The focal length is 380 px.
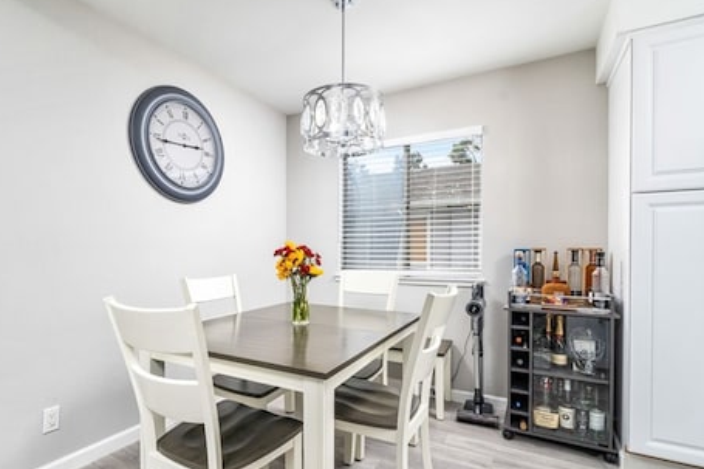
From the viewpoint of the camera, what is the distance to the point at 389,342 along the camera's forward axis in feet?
5.40

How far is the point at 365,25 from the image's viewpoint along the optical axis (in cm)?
226

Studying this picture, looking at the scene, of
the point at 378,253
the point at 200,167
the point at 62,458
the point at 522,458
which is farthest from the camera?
the point at 378,253

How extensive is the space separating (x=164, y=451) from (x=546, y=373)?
82.0 inches

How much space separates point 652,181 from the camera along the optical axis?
1.99 metres

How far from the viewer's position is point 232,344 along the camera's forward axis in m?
1.45

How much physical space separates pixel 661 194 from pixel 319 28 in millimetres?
2015

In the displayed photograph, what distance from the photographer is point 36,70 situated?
1739mm

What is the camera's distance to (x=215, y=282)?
2238mm

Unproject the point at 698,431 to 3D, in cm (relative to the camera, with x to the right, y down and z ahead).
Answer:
(162, 93, 189)

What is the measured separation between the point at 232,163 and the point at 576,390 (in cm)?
280

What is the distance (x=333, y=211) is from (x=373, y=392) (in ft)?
6.47

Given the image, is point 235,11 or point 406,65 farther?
point 406,65

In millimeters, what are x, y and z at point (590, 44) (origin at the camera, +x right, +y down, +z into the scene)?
(1492, -1202, 2556)

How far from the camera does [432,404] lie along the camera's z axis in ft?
9.43

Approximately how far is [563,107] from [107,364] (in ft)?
10.8

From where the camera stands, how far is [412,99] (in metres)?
3.15

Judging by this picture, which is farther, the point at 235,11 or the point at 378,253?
the point at 378,253

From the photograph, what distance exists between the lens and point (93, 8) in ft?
6.57

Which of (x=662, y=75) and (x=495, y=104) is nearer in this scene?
(x=662, y=75)

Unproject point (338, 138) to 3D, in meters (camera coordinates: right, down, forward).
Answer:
(-0.08, -0.48, 1.92)

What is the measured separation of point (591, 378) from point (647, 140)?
1296 mm

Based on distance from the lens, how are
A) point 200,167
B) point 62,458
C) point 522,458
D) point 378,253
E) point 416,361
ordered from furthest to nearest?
1. point 378,253
2. point 200,167
3. point 522,458
4. point 62,458
5. point 416,361
